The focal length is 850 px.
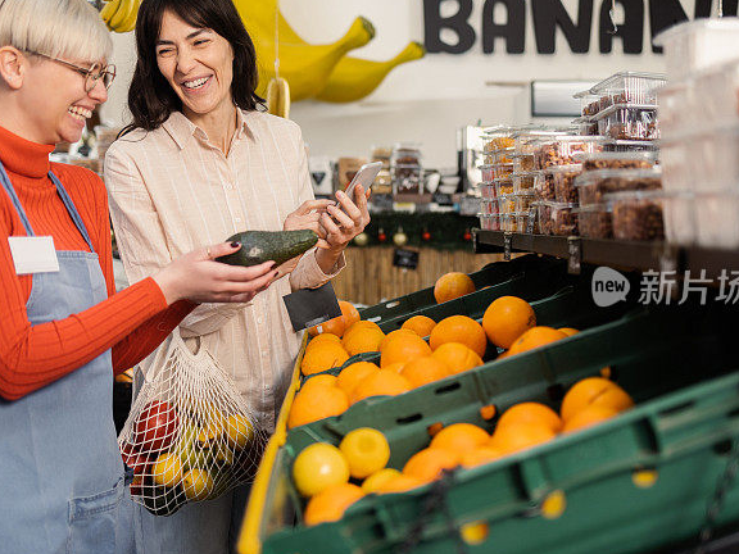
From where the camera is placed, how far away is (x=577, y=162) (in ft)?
5.96

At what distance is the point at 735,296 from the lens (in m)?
1.02

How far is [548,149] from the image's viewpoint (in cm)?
193

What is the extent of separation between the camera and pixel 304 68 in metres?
6.74

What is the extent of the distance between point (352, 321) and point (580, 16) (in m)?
5.73

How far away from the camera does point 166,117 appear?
6.94 feet

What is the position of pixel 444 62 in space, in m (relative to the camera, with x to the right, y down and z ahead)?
(0.65, -1.86, 7.36)

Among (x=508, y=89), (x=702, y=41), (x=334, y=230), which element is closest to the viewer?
(x=702, y=41)

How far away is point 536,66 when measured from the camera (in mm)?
7340

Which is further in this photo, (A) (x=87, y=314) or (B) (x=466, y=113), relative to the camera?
(B) (x=466, y=113)

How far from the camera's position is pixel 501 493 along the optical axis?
34.5 inches

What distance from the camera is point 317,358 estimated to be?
1853 millimetres

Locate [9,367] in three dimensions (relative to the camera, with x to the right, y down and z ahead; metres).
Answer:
(-0.56, 0.14, 1.32)

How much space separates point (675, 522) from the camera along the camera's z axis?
913 mm

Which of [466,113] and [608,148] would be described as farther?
[466,113]

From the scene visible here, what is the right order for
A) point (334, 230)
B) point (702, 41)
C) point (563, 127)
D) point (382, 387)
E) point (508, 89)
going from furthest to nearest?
1. point (508, 89)
2. point (563, 127)
3. point (334, 230)
4. point (382, 387)
5. point (702, 41)

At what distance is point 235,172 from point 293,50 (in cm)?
490

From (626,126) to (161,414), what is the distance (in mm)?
1229

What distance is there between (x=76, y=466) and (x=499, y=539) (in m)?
0.93

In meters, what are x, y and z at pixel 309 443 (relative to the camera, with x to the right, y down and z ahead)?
(-0.09, 0.24, 1.22)

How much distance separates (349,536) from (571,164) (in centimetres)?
113

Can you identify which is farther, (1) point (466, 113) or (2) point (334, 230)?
(1) point (466, 113)

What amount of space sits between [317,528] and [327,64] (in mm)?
6214
